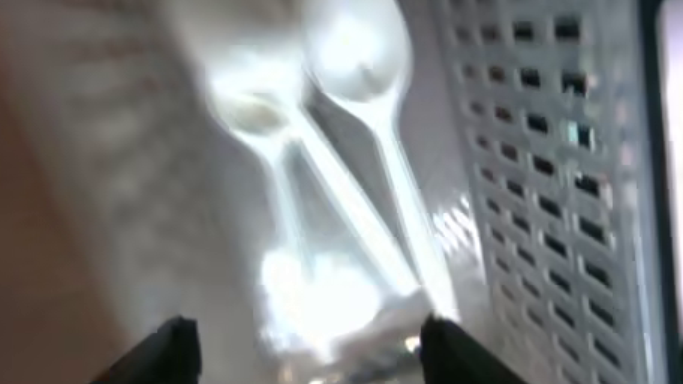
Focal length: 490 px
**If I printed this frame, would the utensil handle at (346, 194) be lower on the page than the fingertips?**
No.

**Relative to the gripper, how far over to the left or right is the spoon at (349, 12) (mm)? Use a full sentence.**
Measured sideways from the fingers, the position of the spoon at (349, 12) is 18 mm to the right.

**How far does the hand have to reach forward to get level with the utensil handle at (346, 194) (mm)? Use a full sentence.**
The forward distance from the fingertips along the gripper's pointing direction to the utensil handle at (346, 194) is 121 mm.

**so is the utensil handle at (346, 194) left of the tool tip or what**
no

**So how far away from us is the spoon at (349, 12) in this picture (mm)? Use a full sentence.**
Seen from the camera, the spoon at (349, 12) lies at a depth of 192 mm.

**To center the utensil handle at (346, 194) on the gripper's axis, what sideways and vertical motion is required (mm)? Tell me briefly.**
Go 19 mm to the right and 33 mm down.

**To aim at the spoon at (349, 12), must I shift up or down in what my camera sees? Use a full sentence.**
For pointing at the spoon at (349, 12), the required shift in the wrist image is up.

